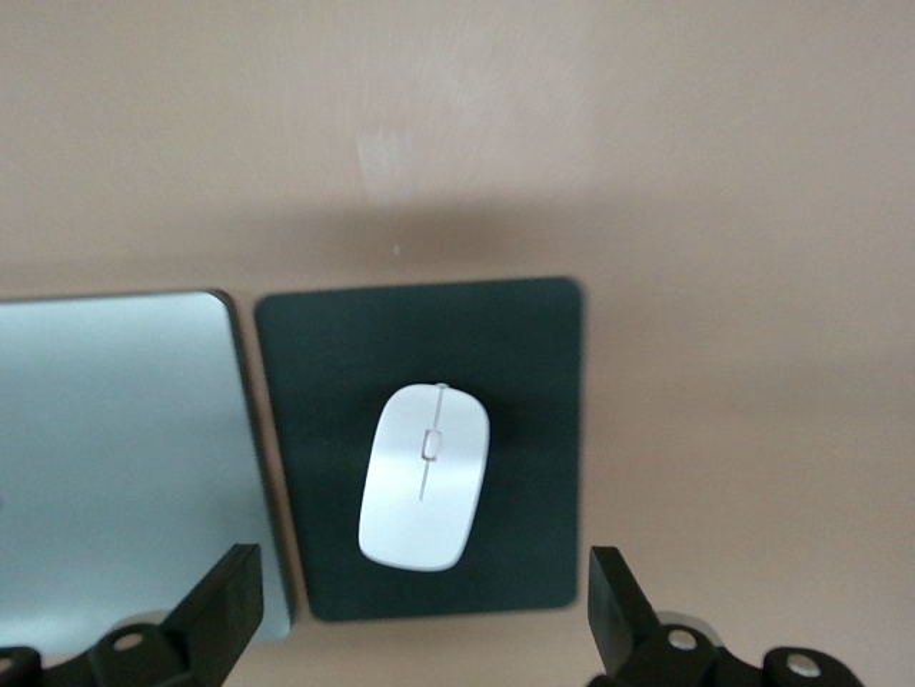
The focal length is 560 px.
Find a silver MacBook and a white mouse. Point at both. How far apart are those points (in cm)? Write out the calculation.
Silver MacBook: pixel (132, 485), depth ≈ 29.0 cm
White mouse: pixel (426, 464), depth ≈ 28.6 cm
Difference across the image ≈ 15.7 cm
Depth difference = 29.0 - 28.6 = 0.4 cm
Total distance = √(difference across the image² + depth difference²) = √(15.7² + 0.4²) = 15.7 cm
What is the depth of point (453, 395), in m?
0.280
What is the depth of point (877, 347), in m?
0.287
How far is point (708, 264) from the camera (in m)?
0.269
